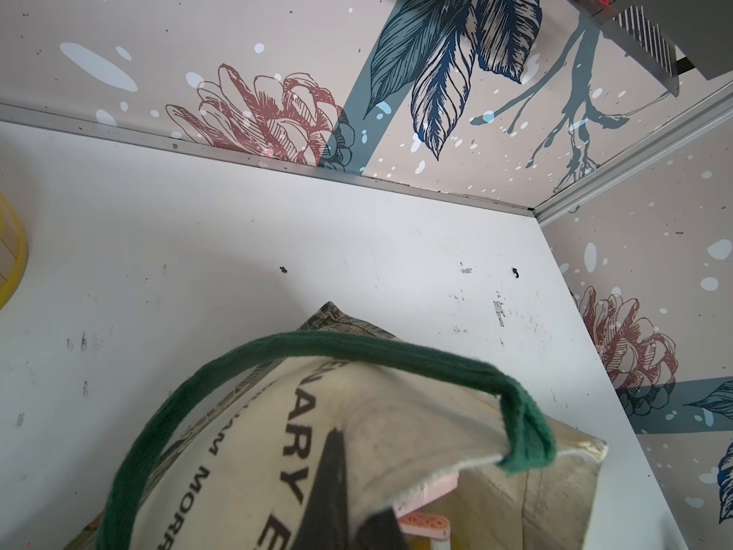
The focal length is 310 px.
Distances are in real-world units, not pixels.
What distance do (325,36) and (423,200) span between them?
1.042 ft

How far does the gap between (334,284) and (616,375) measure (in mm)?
731

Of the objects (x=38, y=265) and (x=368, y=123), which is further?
(x=368, y=123)

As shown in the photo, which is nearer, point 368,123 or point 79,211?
point 79,211

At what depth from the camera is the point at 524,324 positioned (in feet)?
1.992

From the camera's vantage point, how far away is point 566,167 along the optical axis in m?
0.726

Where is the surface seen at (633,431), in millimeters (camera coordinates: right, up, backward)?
(532, -294, -662)

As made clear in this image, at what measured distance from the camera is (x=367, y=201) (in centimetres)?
51.1

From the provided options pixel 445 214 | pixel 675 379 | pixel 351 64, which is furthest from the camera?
pixel 675 379

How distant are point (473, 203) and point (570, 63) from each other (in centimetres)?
27.6

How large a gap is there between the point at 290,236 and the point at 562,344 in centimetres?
57.7

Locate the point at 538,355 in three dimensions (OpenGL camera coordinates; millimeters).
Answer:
(313, -138, -593)

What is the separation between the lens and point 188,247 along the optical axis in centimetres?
32.8

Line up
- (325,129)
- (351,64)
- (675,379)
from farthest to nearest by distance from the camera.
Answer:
1. (675,379)
2. (325,129)
3. (351,64)

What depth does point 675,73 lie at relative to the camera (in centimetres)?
34.6

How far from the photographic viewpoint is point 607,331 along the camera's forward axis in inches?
30.11

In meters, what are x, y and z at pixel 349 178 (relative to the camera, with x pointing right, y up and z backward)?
(-0.031, 0.155, -0.529)

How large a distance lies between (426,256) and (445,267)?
41 millimetres

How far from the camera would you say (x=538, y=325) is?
63.3 cm

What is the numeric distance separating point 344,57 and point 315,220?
19.4 cm

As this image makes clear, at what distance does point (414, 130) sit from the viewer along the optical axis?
511mm

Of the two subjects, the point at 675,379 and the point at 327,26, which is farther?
the point at 675,379

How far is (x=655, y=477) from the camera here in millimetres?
698
